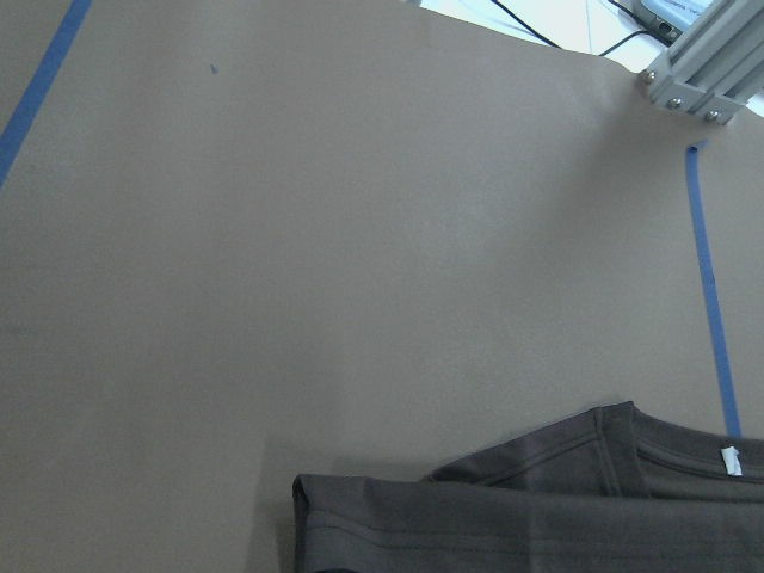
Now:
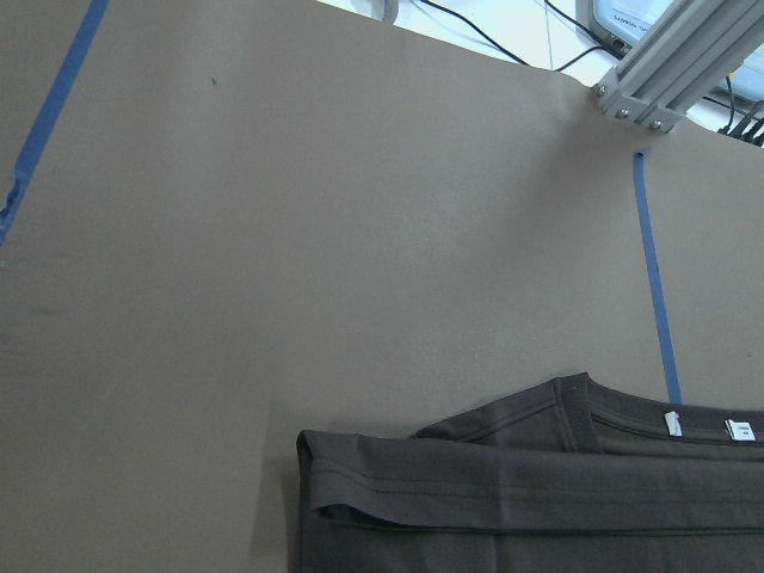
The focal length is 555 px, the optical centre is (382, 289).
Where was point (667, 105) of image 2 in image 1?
[726, 93]
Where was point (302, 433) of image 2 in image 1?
[299, 478]
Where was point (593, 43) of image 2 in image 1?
[637, 27]
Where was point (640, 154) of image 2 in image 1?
[693, 148]
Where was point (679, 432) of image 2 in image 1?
[739, 471]
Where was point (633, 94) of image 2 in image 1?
[687, 81]
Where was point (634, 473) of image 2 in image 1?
[687, 520]
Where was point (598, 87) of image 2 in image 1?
[647, 73]
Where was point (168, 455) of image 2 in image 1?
[146, 498]
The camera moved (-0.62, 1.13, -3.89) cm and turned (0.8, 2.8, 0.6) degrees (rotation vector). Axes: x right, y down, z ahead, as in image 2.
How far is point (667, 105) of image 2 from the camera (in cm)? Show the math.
Match in image 1: (726, 93)
Lens distortion: small
Corrected for the turn = (726, 93) rotated by (-0.8, -2.8, -0.6) degrees = (686, 104)
Shift in x = 686 − 667 = 19 px
Pixels from centre = 686 − 382 = 304 px
Depth = (focal length × move right − pixels from centre × move ahead) ÷ shift = (555 × (-0.62) − 304 × (-3.89)) ÷ 19 = (-344.1 − (-1182.56)) ÷ 19 = 838.46 ÷ 19 = 44.1 cm
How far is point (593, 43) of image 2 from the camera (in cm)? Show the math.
Match in image 1: (637, 27)
Lens distortion: small
Corrected for the turn = (637, 27) rotated by (-0.8, -2.8, -0.6) degrees = (601, 39)
Shift in x = 601 − 593 = 8 px, too small to triangulate
Depth ≈ 67.4 cm
